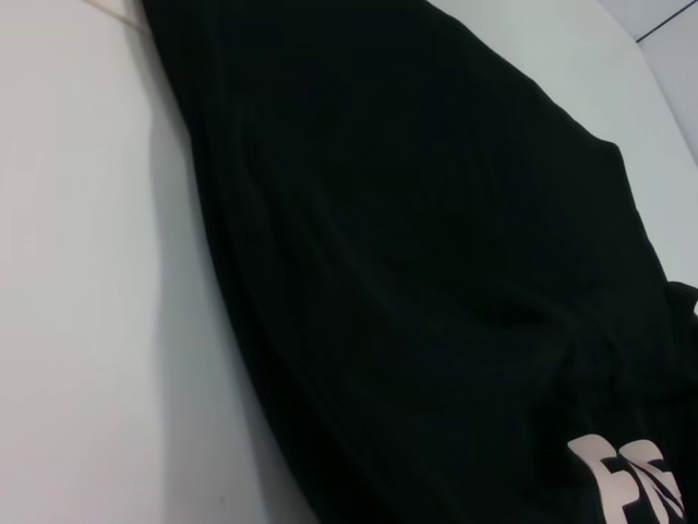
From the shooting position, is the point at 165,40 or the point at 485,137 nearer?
the point at 165,40

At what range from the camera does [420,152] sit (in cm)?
38.7

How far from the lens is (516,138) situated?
0.496 meters

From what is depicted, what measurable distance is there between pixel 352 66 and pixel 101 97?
0.173m

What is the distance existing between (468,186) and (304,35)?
0.132 m

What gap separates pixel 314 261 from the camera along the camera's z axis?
26.5 centimetres

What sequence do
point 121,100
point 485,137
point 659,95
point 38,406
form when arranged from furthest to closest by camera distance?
point 659,95 > point 485,137 > point 121,100 > point 38,406

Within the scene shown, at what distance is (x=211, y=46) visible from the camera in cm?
29.4

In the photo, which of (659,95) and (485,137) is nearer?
(485,137)

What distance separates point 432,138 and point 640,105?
0.591 meters

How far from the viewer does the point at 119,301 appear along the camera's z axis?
21.0 centimetres

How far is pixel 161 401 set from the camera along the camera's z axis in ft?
0.672

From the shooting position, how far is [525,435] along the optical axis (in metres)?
0.311

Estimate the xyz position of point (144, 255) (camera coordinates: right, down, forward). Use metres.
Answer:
(-0.066, -0.003, 0.225)

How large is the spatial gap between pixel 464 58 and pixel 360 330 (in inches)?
11.87

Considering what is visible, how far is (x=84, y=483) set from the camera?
18.0 cm

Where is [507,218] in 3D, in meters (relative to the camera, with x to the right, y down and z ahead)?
(0.106, -0.030, 0.425)

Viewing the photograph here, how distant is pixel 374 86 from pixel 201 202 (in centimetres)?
17.1

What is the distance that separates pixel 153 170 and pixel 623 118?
26.64 inches

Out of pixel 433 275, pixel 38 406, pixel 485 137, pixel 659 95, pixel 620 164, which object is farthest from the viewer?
pixel 659 95

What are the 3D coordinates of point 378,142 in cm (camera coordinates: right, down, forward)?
(2.0, -6.7, 36.2)

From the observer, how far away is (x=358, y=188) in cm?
32.8

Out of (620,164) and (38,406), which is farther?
(620,164)
